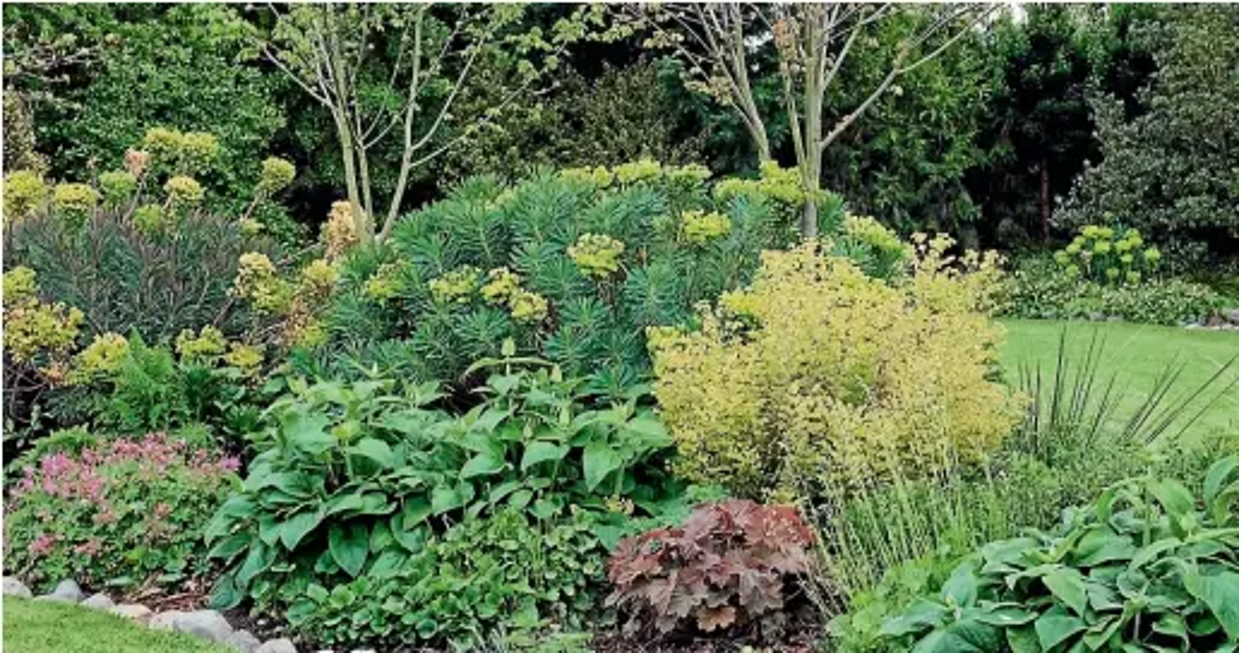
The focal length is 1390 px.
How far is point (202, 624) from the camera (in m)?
4.273
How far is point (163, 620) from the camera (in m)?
4.328
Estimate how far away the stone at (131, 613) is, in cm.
444.5
